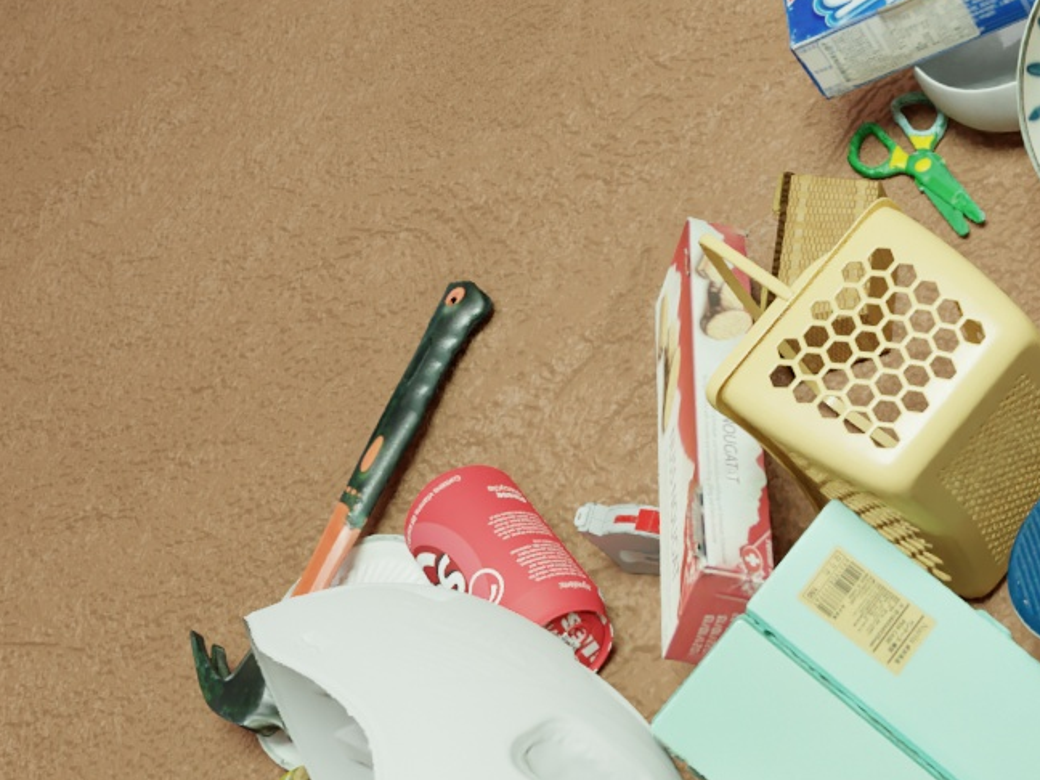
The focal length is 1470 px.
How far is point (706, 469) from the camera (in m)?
0.764
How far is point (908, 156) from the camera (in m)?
0.871
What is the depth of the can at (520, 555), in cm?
84.2
